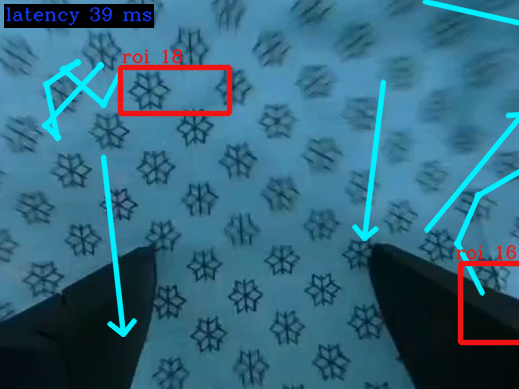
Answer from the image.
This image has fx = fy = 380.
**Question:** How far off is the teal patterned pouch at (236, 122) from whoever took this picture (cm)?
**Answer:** The distance from the camera to the teal patterned pouch at (236, 122) comes out to 10.9 cm.

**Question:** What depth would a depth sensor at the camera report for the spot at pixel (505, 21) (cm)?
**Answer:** From the viewpoint of this photo, the spot at pixel (505, 21) is 11.5 cm away.

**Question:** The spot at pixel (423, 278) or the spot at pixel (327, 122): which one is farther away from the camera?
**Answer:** Ranking the spot at pixel (423, 278) and the spot at pixel (327, 122) by depth, the farther comes out as the spot at pixel (327, 122).

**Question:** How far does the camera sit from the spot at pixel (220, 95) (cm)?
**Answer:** The spot at pixel (220, 95) has a depth from the camera of 10.7 cm.

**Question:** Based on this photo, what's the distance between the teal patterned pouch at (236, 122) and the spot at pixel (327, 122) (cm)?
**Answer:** Taking depth into account, the teal patterned pouch at (236, 122) and the spot at pixel (327, 122) are 2.6 cm apart.

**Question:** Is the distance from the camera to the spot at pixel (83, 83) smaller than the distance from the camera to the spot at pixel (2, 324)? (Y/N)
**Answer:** N

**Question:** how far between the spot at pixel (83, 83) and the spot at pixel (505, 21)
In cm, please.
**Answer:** A straight line from the spot at pixel (83, 83) to the spot at pixel (505, 21) would be 12.1 cm long.

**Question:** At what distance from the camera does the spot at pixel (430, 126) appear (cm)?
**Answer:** The distance from the camera to the spot at pixel (430, 126) is 11.8 cm.

